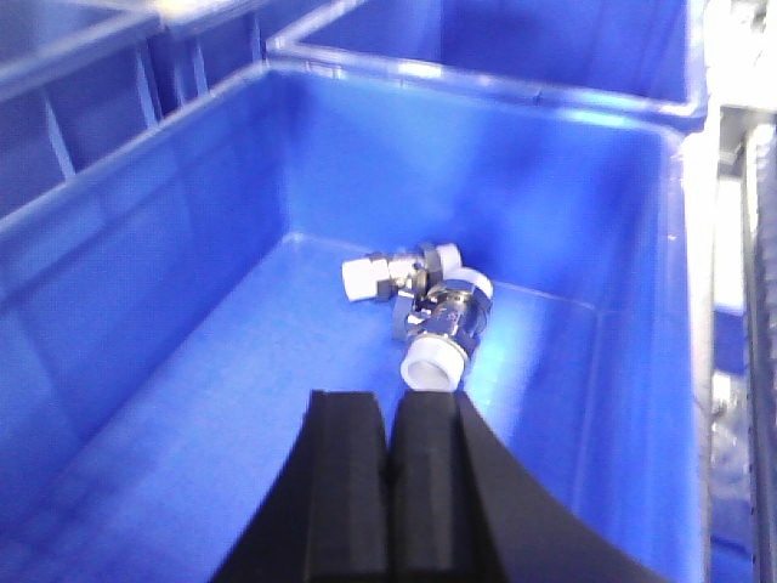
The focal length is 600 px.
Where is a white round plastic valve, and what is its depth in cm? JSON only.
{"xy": [432, 364], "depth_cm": 38.2}
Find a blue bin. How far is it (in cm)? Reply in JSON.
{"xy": [624, 57], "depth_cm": 77.8}
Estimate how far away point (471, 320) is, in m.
0.421
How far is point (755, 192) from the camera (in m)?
0.648
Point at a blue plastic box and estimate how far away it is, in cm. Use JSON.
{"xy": [77, 79], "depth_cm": 42.4}
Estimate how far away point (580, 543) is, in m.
0.070
